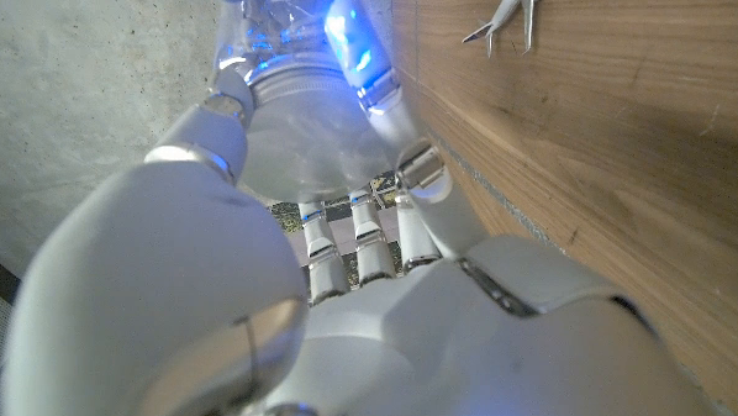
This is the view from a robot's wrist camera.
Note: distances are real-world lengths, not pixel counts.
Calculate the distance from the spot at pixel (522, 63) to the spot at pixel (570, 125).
I'd say 3.3 in.
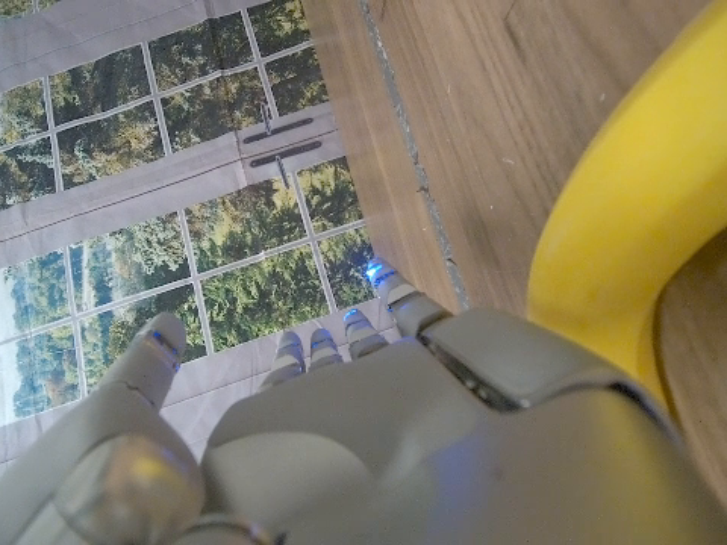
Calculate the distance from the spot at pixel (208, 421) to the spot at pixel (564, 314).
I'd say 18.7 in.
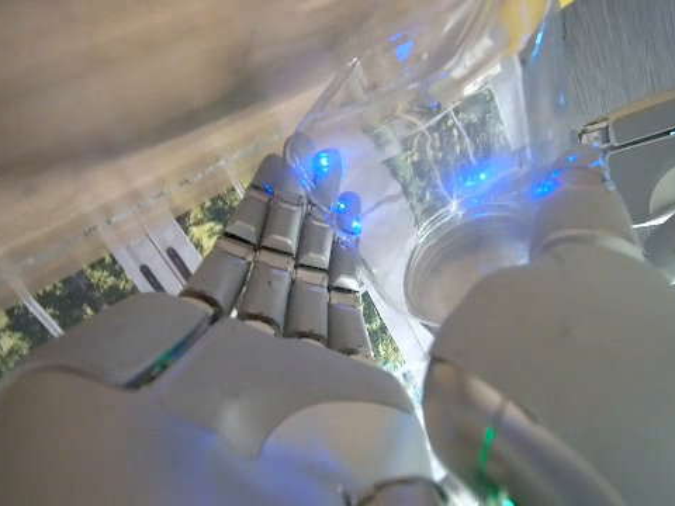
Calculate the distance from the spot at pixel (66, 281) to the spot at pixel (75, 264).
I'd say 3.8 in.
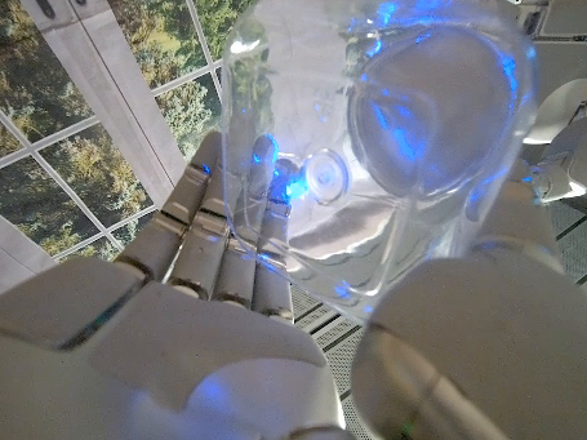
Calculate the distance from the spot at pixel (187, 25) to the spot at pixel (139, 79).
I'd say 4.5 in.
